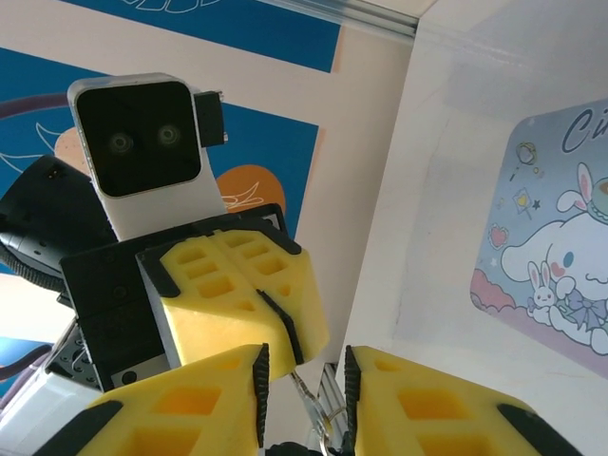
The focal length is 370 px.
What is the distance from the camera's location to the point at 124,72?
70.6 centimetres

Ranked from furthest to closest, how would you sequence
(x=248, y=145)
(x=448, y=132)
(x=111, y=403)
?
(x=248, y=145) > (x=448, y=132) > (x=111, y=403)

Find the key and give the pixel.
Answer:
(306, 393)

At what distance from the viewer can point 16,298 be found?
2.383ft

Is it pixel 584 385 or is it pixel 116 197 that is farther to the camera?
pixel 584 385

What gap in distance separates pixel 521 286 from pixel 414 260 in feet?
0.983

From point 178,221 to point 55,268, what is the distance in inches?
4.37

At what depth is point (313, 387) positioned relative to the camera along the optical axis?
823 millimetres

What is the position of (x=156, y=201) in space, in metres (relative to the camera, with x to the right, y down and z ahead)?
(-0.061, -0.011, 0.156)

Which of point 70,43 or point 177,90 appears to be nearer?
point 177,90

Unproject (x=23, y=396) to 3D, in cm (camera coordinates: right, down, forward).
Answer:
(-23.3, 14.1, 30.9)

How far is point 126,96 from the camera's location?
0.135 meters

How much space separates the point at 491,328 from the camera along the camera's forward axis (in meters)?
0.338

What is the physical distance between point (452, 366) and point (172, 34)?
28.73 inches

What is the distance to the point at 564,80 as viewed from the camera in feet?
1.026

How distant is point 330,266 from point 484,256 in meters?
0.546

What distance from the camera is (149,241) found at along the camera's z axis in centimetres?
15.2

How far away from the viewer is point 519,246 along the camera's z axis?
22.3 cm
